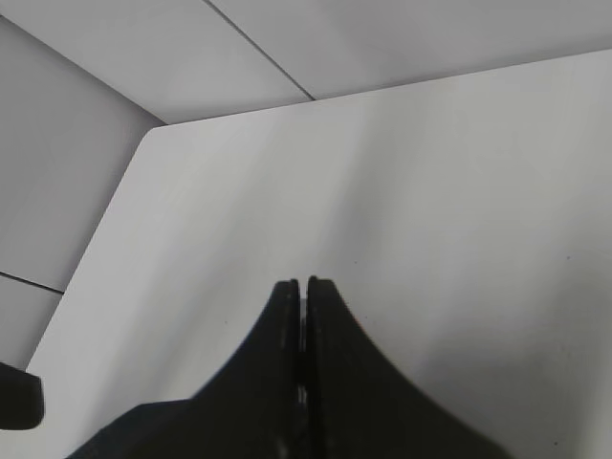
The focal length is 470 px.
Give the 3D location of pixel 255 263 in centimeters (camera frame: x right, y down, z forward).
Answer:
(-4.8, 4.7, 42.8)

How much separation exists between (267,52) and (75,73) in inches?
15.84

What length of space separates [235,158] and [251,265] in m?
0.156

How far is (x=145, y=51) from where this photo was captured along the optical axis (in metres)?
0.536

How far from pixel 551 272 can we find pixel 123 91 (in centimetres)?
63.4

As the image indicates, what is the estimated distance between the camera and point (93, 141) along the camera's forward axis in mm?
729

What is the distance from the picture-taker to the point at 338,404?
6.8cm

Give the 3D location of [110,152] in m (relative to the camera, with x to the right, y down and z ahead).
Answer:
(-0.314, -0.095, 0.749)

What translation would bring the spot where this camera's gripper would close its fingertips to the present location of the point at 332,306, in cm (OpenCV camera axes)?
(0.6, -0.5, -2.1)

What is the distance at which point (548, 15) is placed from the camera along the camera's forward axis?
28.8 centimetres

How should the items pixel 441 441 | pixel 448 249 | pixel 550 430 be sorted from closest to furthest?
pixel 441 441
pixel 550 430
pixel 448 249

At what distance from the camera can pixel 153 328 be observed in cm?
49.9

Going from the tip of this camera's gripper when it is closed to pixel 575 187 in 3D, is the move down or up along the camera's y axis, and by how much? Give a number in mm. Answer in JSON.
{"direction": "up", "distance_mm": 39}

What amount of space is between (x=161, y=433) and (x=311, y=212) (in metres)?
0.347

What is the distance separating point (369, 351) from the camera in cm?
8.4

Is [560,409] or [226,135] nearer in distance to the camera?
[560,409]

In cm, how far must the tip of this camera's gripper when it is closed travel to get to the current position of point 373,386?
5.0

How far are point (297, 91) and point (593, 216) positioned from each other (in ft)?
1.038

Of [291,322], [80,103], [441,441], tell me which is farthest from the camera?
[80,103]

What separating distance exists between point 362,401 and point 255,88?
1.589ft

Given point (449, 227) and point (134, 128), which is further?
point (134, 128)

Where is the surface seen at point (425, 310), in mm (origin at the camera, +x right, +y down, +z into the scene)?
(73, 61, 292)

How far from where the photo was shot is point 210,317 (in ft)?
1.441

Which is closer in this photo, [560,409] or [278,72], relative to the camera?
[560,409]

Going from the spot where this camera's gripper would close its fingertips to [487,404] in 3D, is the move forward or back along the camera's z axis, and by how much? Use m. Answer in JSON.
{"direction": "forward", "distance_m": 0.124}

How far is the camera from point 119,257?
63.7 cm

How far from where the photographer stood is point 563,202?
26.2 centimetres
